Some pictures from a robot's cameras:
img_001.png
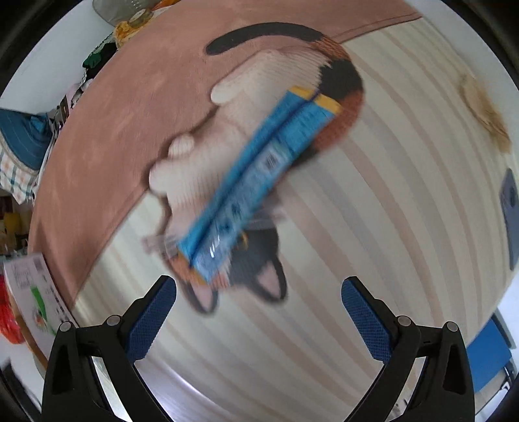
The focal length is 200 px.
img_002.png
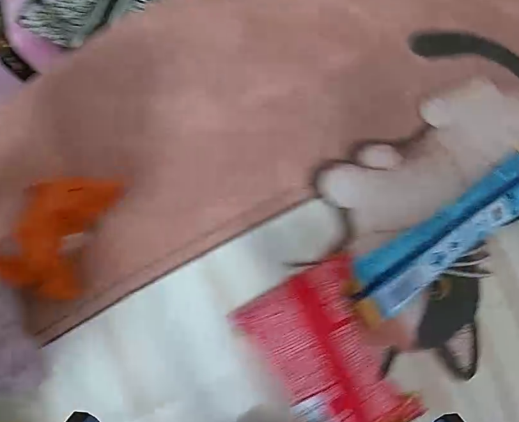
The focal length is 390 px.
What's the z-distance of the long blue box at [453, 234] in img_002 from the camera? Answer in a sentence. The camera sees the long blue box at [453, 234] in img_002 at a depth of 21.4 cm.
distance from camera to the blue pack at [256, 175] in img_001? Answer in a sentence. Seen from the camera, the blue pack at [256, 175] in img_001 lies at a depth of 14.0 cm.
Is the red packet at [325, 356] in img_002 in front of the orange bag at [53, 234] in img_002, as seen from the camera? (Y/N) Y.
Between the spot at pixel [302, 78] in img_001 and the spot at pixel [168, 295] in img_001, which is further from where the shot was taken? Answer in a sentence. Given the spot at pixel [168, 295] in img_001 and the spot at pixel [302, 78] in img_001, the farther one from the lens is the spot at pixel [302, 78] in img_001.
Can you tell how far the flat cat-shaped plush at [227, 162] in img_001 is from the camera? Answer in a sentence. The distance between the camera and the flat cat-shaped plush at [227, 162] in img_001 comes out to 16.2 cm.
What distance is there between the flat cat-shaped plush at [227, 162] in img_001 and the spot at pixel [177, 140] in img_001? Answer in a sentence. Measured in 3D, the distance from the flat cat-shaped plush at [227, 162] in img_001 to the spot at pixel [177, 140] in img_001 is 5.6 cm.
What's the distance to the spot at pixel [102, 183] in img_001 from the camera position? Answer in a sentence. Seen from the camera, the spot at pixel [102, 183] in img_001 lies at a depth of 18.2 cm.
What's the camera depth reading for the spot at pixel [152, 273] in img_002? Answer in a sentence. The distance between the camera and the spot at pixel [152, 273] in img_002 comes out to 25.1 cm.
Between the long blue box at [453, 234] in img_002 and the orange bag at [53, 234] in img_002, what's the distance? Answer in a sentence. The distance of the long blue box at [453, 234] in img_002 from the orange bag at [53, 234] in img_002 is about 24.6 cm.
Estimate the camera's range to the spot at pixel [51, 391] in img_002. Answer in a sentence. From the lens, the spot at pixel [51, 391] in img_002 is about 23.6 cm away.
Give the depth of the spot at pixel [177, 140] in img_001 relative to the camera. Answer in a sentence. From the lens, the spot at pixel [177, 140] in img_001 is about 16.6 cm away.
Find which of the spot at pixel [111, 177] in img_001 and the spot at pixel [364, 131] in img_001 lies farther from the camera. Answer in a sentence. Between the spot at pixel [111, 177] in img_001 and the spot at pixel [364, 131] in img_001, the one lying at greater depth is the spot at pixel [111, 177] in img_001.
